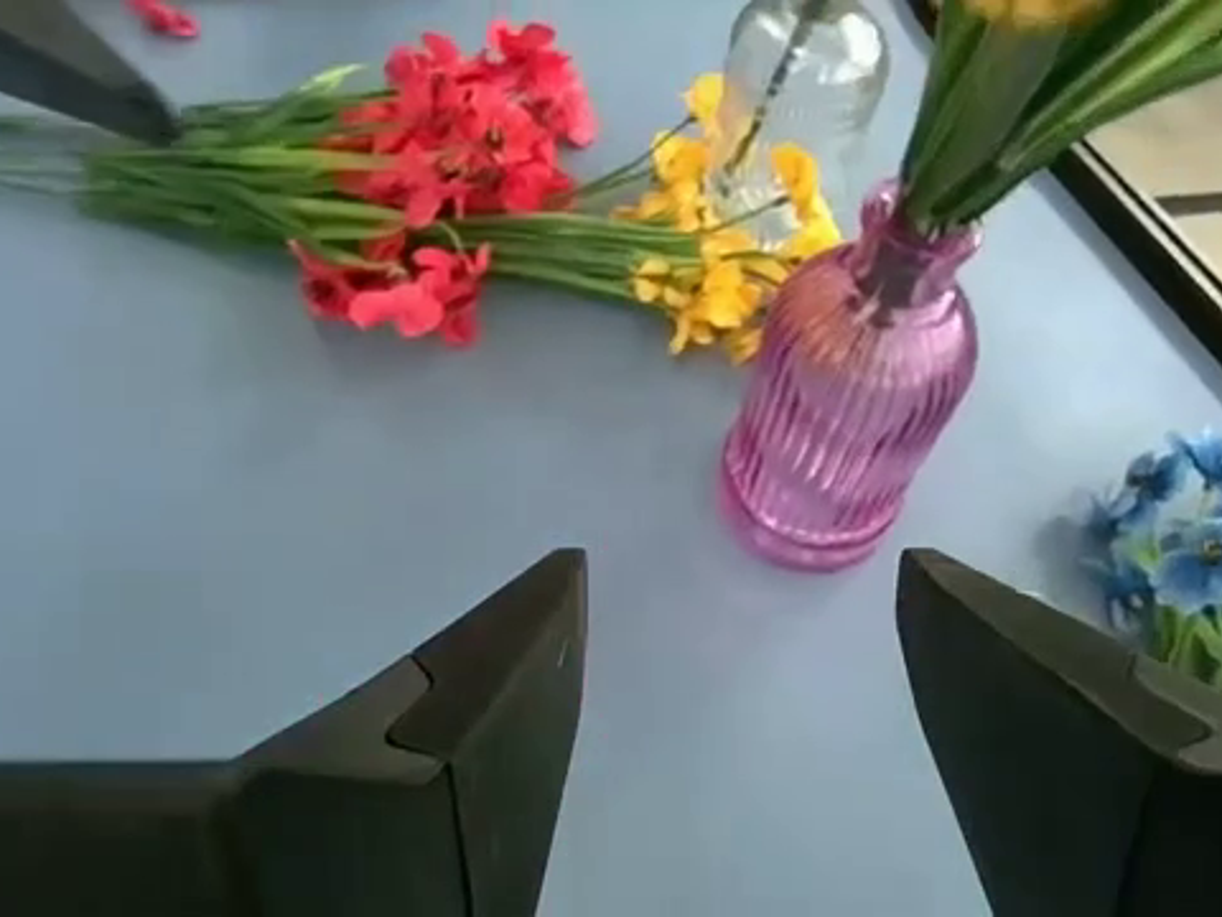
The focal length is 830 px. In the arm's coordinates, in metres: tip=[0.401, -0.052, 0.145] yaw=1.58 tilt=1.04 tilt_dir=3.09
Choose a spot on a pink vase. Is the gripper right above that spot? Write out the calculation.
Pink vase: at (851, 406)
Where the gripper would land: (670, 856)
Gap right in the image ~ 0.039 m
Gap up in the image ~ 0.091 m
Image right, in the arm's axes = (cos(yaw), sin(yaw)) = (cos(1.58), sin(1.58)) = (-0.009, 1.000)
Image up, in the arm's axes = (-sin(yaw), cos(yaw)) = (-1.000, -0.009)
Move = gap right * image right + gap up * image up = 0.039 * (-0.009, 1.000) + 0.091 * (-1.000, -0.009) = (-0.091, 0.038) m
Goal = tip + move = (0.401, -0.052) + (-0.091, 0.038) = (0.310, -0.014) m
Length of the move = sqrt((-0.091)**2 + 0.038**2) = 0.099 m
Lined up (within 0.02 m)? 0.099 >= 0.02, so no
